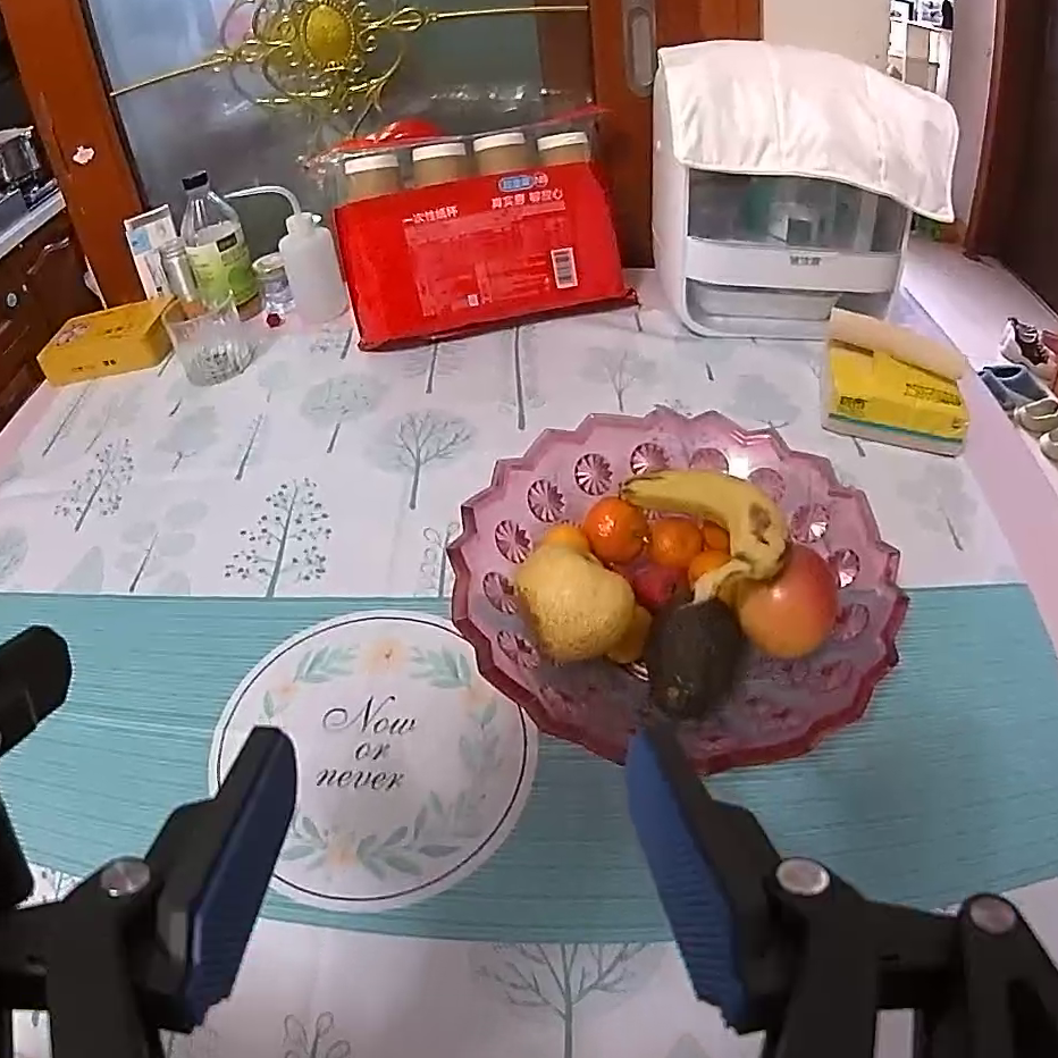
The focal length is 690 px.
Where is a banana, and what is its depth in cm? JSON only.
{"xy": [720, 505], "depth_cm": 38.6}
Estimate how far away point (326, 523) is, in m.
0.540
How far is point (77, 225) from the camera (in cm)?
80.4
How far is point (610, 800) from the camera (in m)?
0.366
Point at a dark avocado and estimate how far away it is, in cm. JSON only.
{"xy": [697, 653], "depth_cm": 36.0}
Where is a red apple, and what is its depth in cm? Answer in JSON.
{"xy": [790, 615], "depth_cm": 35.1}
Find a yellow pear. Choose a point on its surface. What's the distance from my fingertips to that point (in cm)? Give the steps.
Where the fingertips would meet: pixel (465, 749), depth ≈ 12.9 cm
Yellow pear: pixel (572, 613), depth ≈ 36.4 cm
Forward = object depth - fingertip depth = 36.4 - 12.9 = 23.5 cm
Right of the fingertips ≈ 5.9 cm
Down from the fingertips ≈ -0.7 cm
Distance = √(forward² + right² + down²) = √(23.5² + 5.9² + (-0.7)²) = 24.2 cm
